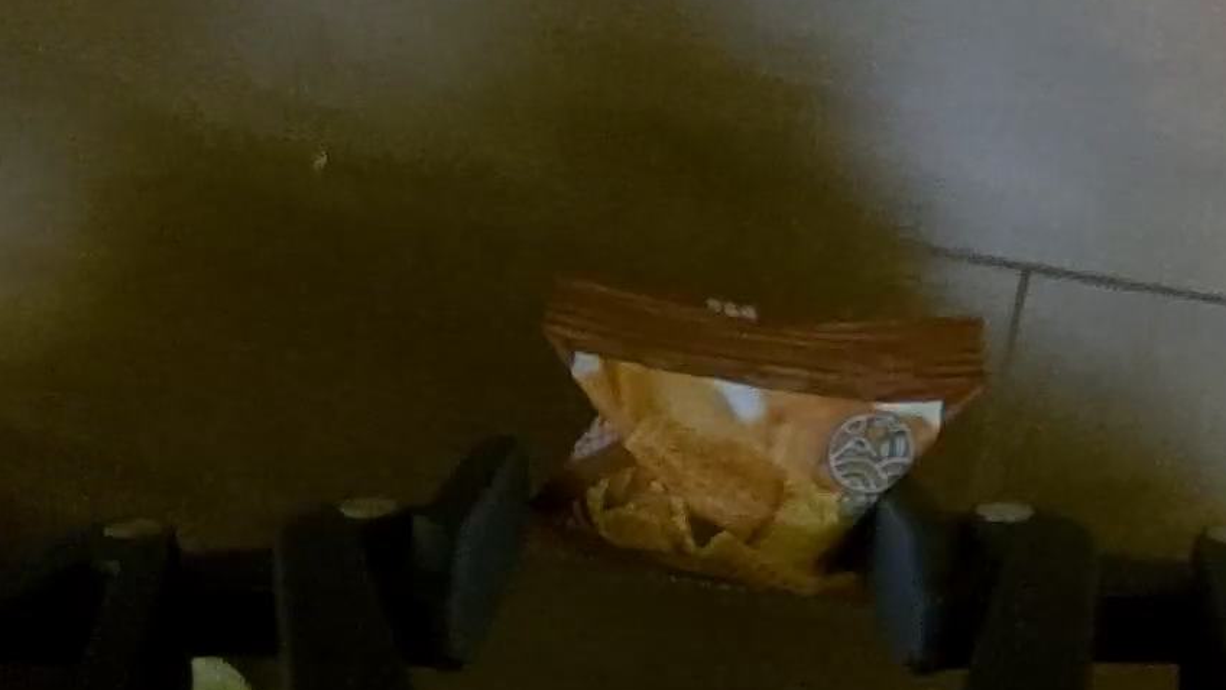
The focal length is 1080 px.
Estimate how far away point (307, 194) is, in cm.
23.0
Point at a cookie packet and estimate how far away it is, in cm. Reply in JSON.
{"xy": [733, 446], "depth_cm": 11.9}
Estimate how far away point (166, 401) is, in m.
0.24
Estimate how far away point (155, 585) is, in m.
0.08
